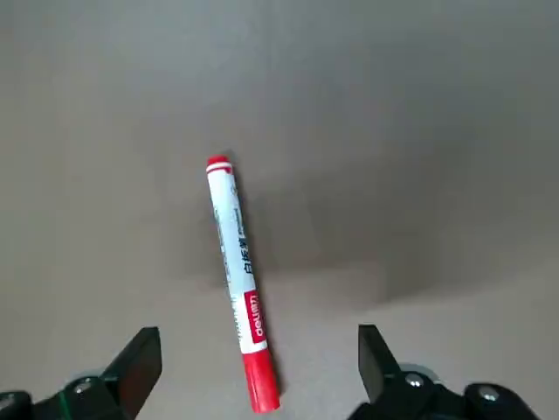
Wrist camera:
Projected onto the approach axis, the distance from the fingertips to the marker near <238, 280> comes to four centimetres.
